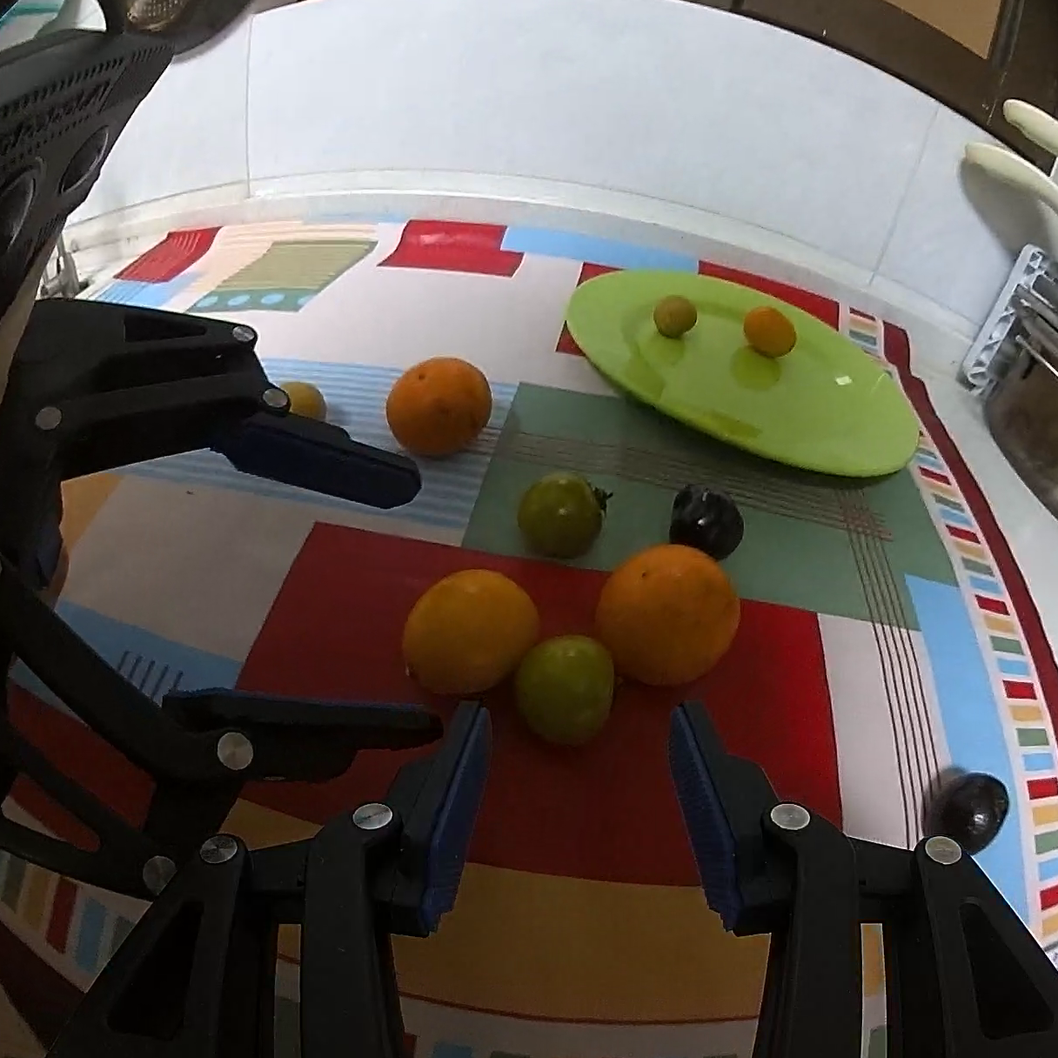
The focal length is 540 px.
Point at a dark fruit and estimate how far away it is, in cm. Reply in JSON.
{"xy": [709, 524], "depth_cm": 17.7}
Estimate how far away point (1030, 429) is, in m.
0.289
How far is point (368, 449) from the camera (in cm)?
13.1
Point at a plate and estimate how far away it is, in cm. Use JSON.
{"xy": [825, 410], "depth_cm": 27.4}
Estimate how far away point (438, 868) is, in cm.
7.2
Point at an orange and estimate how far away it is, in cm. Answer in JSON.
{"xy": [666, 610], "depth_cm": 13.7}
